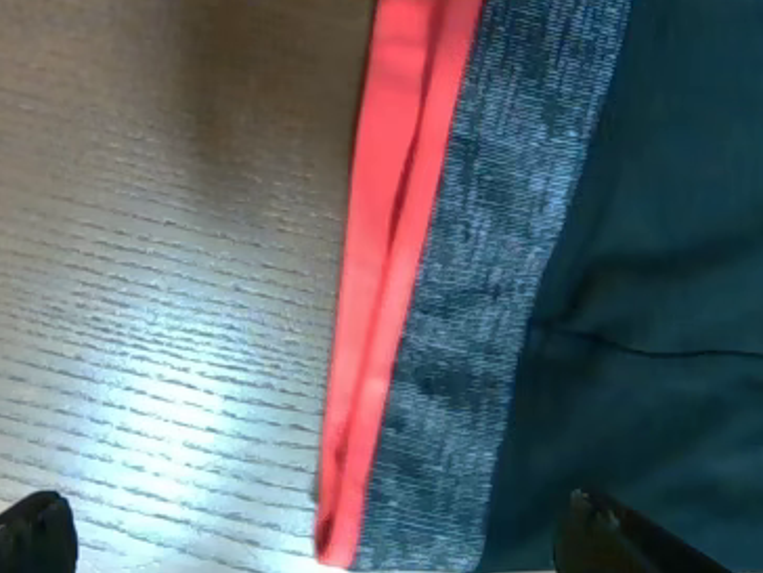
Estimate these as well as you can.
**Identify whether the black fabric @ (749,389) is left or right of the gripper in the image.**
I'm going with right.

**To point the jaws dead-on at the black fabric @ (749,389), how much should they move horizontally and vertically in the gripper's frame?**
Go 13.9 cm right and 5.4 cm down.

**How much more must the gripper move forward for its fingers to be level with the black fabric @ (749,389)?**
The black fabric @ (749,389) is 11.1 cm ahead.

